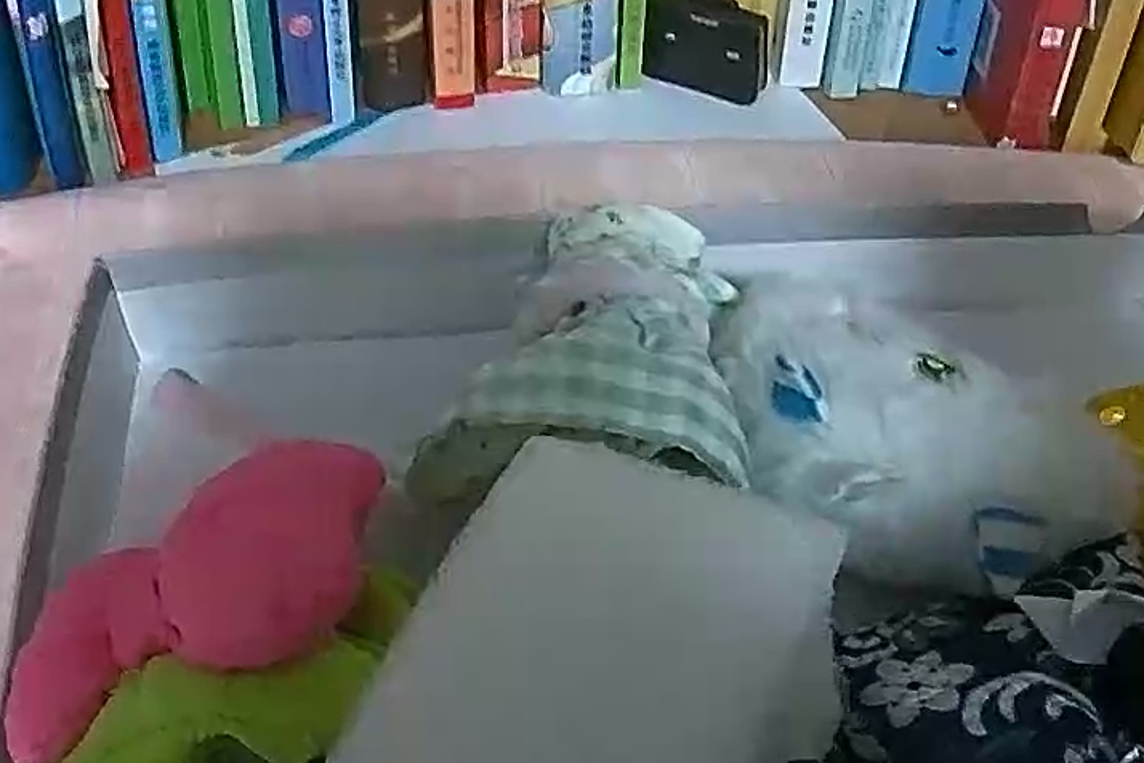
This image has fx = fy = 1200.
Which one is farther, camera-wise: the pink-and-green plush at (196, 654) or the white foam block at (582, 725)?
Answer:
pink-and-green plush
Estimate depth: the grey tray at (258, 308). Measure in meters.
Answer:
0.274
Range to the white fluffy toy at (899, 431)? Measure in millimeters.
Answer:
207
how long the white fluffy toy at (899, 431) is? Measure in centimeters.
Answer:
7.5
